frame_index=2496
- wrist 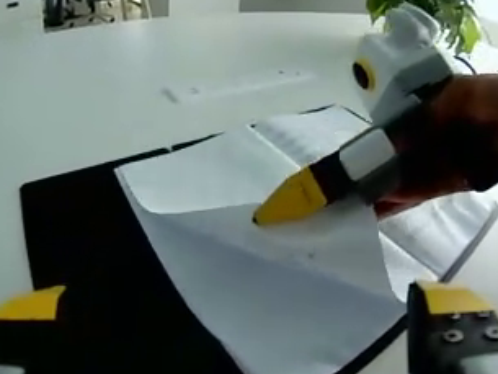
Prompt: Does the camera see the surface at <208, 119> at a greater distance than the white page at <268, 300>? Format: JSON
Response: {"result": true}

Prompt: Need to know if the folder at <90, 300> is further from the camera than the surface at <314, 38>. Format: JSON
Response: {"result": false}

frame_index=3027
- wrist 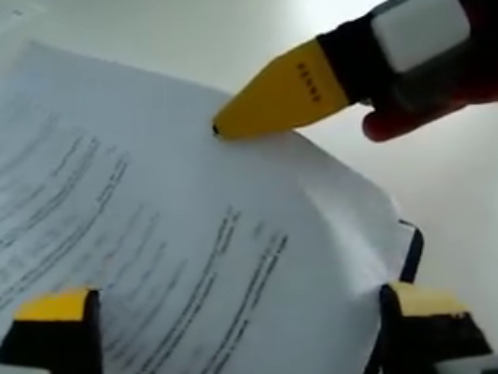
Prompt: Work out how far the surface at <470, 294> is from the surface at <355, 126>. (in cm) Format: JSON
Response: {"result_cm": 13.3}

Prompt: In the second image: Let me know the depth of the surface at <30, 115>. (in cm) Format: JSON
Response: {"result_cm": 19.2}

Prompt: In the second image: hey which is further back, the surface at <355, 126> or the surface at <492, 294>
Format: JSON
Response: {"result": "surface at <355, 126>"}

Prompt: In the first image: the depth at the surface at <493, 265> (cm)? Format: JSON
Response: {"result_cm": 29.2}

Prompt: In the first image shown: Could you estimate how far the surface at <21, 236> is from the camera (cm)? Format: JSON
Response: {"result_cm": 27.0}

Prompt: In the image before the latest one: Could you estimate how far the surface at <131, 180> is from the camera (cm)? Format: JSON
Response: {"result_cm": 35.1}

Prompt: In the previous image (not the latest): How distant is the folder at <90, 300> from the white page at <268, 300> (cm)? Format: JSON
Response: {"result_cm": 13.7}

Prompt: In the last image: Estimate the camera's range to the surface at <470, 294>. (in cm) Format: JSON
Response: {"result_cm": 14.9}

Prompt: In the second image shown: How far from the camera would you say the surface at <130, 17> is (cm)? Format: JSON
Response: {"result_cm": 30.3}

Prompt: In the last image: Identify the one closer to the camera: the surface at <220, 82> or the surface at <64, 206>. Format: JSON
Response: {"result": "surface at <64, 206>"}

